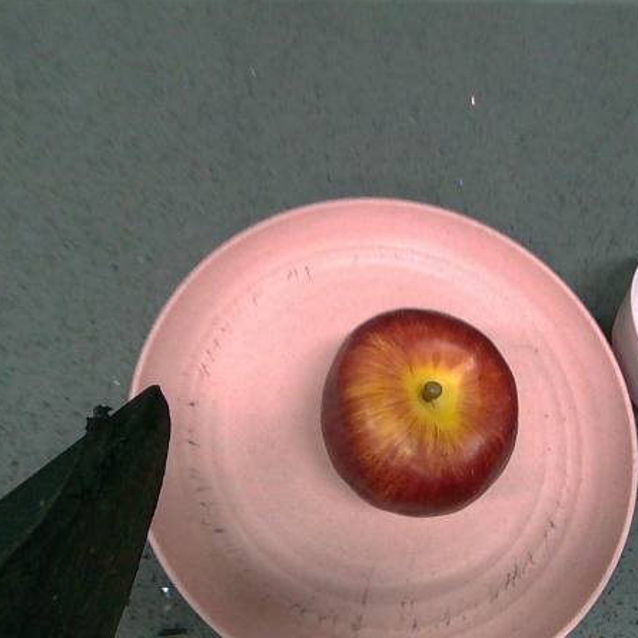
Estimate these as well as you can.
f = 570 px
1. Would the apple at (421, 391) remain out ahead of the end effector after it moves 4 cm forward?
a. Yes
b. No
a. Yes
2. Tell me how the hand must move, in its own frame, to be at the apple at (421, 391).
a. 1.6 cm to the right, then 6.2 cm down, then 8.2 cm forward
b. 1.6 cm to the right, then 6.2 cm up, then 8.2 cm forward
a. 1.6 cm to the right, then 6.2 cm down, then 8.2 cm forward
